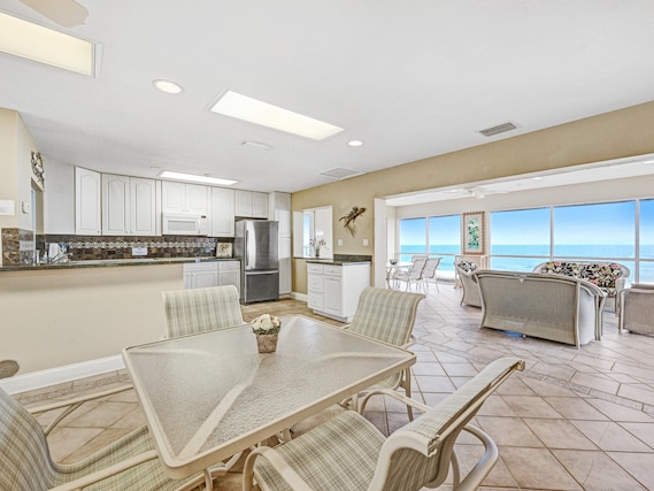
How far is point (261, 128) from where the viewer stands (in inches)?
116

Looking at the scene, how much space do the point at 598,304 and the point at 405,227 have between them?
6.81m

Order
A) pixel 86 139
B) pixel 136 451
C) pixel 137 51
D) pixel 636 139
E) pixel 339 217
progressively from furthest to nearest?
pixel 339 217 > pixel 86 139 > pixel 636 139 > pixel 137 51 > pixel 136 451

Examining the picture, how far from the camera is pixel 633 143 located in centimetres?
235

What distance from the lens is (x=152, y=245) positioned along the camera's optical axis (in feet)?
18.3

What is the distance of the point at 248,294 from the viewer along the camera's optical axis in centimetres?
579

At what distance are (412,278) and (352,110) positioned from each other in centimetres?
514

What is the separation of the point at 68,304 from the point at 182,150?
6.63ft

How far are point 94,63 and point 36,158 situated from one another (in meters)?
2.53

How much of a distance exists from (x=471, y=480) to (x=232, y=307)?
1909mm

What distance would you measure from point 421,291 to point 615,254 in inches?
157

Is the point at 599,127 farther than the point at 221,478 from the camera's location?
Yes

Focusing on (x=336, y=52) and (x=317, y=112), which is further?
(x=317, y=112)

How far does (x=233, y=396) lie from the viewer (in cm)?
109

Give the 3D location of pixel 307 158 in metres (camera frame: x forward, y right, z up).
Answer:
(3.94, -0.24, 1.17)

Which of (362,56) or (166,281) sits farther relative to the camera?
(166,281)

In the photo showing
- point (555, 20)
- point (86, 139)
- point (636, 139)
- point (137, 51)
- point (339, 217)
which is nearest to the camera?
point (555, 20)

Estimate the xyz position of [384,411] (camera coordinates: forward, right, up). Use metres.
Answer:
(2.09, 0.42, -1.20)

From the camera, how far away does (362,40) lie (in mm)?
1662

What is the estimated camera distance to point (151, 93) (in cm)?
232

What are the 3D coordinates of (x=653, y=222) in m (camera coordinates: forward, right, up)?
(5.24, 6.25, 0.44)

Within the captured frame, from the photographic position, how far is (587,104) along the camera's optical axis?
2.32 m

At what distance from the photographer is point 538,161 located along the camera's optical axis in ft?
9.49
